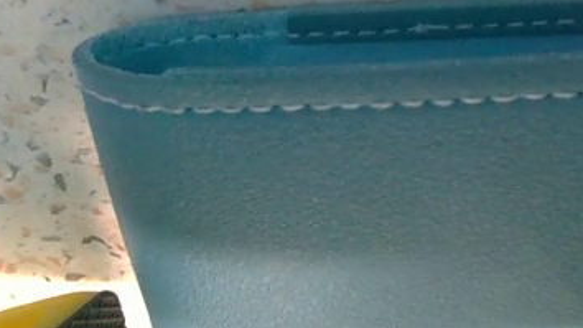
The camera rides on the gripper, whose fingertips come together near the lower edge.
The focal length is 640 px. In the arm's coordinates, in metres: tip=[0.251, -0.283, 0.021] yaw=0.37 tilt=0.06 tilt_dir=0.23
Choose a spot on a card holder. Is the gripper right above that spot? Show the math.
Card holder: pixel (409, 210)
Spot straight below the gripper: (384, 327)
Offset right in the image ≈ 0.003 m
Offset up in the image ≈ 0.029 m
Image right, in the arm's axes = (cos(yaw), sin(yaw)) = (cos(0.37), sin(0.37)) = (0.932, 0.362)
Image up, in the arm's axes = (-sin(yaw), cos(yaw)) = (-0.362, 0.932)
Move = offset right × image right + offset up × image up = 0.003 × (0.932, 0.362) + 0.029 × (-0.362, 0.932) = (-0.008, 0.028) m
Goal = tip + move = (0.251, -0.283) + (-0.008, 0.028) = (0.243, -0.255) m
Distance to move = √((-0.008)² + 0.028²) = 0.029 m
Lined up (within 0.02 m)? 0.029 ≥ 0.02, so no
